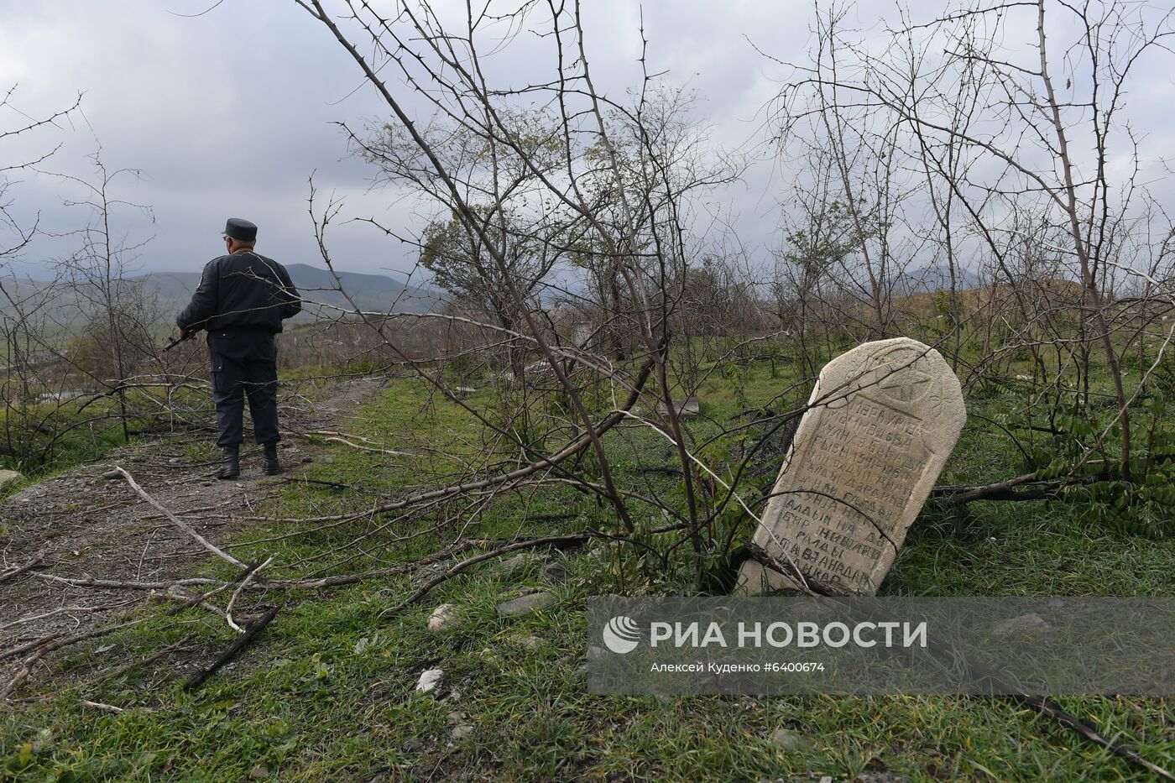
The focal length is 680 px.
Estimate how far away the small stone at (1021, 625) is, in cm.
248.6
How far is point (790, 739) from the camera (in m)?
1.973
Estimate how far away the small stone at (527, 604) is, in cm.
286.1
